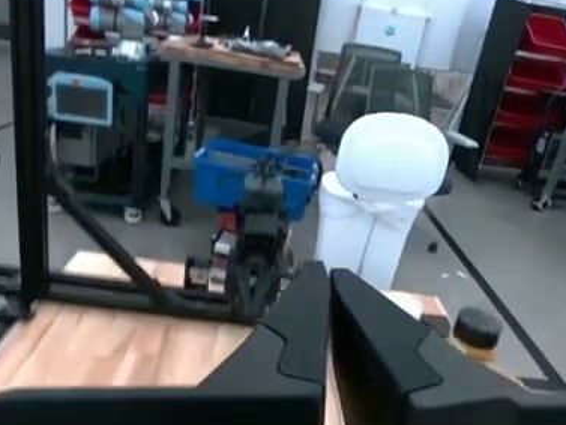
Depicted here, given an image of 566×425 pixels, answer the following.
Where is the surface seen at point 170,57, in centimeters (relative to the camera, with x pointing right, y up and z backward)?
(-58.0, 79.8, -249.6)

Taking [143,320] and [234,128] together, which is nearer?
[143,320]

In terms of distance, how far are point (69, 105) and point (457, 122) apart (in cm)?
367.5

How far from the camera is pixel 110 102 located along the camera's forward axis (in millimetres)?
2457

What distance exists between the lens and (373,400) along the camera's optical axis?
2.85 inches

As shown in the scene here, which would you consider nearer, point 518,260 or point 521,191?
point 518,260

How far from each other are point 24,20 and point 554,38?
4.98m

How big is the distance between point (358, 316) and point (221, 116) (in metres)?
3.38

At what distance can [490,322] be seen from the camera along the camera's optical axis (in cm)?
48.7

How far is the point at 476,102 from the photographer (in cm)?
472.0

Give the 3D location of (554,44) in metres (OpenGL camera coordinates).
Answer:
(2.509, 1.553, -4.440)

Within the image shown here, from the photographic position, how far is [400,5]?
15.298ft

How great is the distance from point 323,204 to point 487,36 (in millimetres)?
3487

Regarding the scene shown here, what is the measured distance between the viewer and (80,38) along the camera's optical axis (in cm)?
259.5

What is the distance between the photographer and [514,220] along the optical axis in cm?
379.8

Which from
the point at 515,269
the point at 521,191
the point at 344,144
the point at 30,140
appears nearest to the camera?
the point at 30,140

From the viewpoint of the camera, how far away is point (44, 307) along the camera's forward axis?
81.8cm

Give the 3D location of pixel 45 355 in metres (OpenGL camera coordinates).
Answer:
(-0.349, -0.210, -0.716)

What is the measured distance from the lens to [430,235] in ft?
10.82

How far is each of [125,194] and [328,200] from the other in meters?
1.35

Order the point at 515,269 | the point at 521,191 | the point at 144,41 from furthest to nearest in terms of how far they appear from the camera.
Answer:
1. the point at 521,191
2. the point at 515,269
3. the point at 144,41

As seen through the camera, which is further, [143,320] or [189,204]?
[189,204]

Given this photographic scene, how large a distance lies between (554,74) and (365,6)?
6.200 ft
